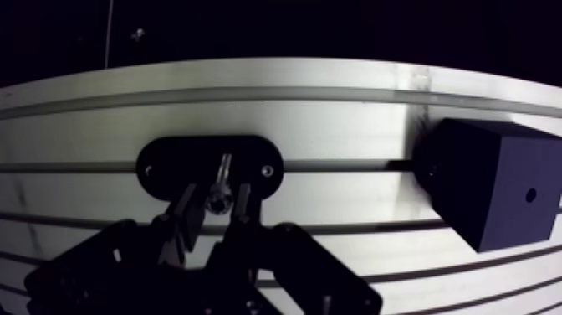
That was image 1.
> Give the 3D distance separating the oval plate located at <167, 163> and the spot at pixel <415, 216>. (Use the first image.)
190 mm
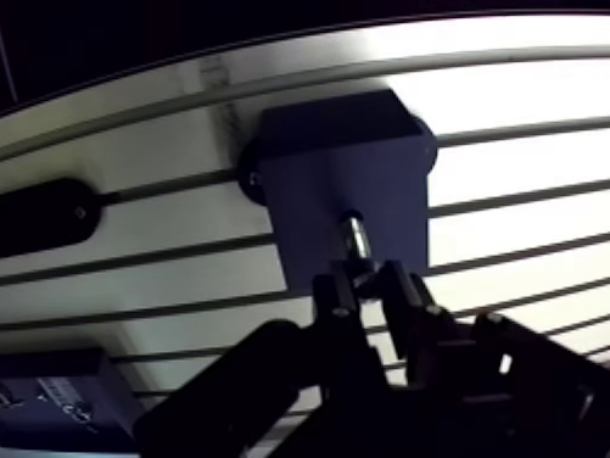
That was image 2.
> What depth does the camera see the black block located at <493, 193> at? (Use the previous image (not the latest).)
155 mm
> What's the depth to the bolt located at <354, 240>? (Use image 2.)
197 mm
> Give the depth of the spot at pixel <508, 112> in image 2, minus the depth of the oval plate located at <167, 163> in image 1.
51 mm
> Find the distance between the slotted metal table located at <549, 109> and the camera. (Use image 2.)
261 mm
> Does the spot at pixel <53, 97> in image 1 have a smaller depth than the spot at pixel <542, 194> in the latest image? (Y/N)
Y
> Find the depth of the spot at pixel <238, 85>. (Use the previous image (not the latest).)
207 mm
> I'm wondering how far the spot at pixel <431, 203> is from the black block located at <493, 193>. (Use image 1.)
78 mm
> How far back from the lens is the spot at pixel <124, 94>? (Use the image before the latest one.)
208 mm
